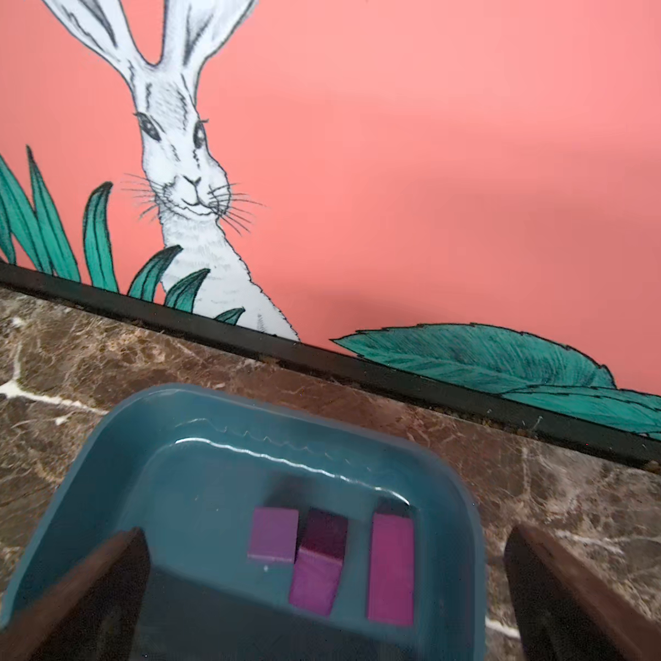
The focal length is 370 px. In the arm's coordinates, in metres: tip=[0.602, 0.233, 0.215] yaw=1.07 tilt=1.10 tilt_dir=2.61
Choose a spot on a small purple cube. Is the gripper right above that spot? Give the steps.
Small purple cube: at (275, 521)
Where the gripper would land: (307, 600)
Offset right in the image ≈ -0.022 m
Offset up in the image ≈ 0.039 m
Image right, in the arm's axes = (cos(yaw), sin(yaw)) = (cos(1.07), sin(1.07)) = (0.480, 0.877)
Image up, in the arm's axes = (-sin(yaw), cos(yaw)) = (-0.877, 0.480)
Move = offset right × image right + offset up × image up = -0.022 × (0.480, 0.877) + 0.039 × (-0.877, 0.480) = (-0.045, -0.001) m
New position = tip + move = (0.602, 0.233) + (-0.045, -0.001) = (0.557, 0.232) m
Distance to move = √((-0.045)² + (-0.001)²) = 0.045 m
Lined up (within 0.02 m)? 0.045 ≥ 0.02, so no
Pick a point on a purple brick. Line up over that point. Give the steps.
Purple brick: at (389, 609)
Where the gripper would land: (307, 600)
Offset right in the image ≈ 0.051 m
Offset up in the image ≈ -0.004 m
Image right, in the arm's axes = (cos(yaw), sin(yaw)) = (cos(1.07), sin(1.07)) = (0.480, 0.877)
Image up, in the arm's axes = (-sin(yaw), cos(yaw)) = (-0.877, 0.480)
Move = offset right × image right + offset up × image up = 0.051 × (0.480, 0.877) + (-0.004) × (-0.877, 0.480) = (0.028, 0.043) m
New position = tip + move = (0.602, 0.233) + (0.028, 0.043) = (0.630, 0.276) m
Distance to move = √(0.028² + 0.043²) = 0.051 m
Already lined up (within 0.02 m)? 0.051 ≥ 0.02, so no
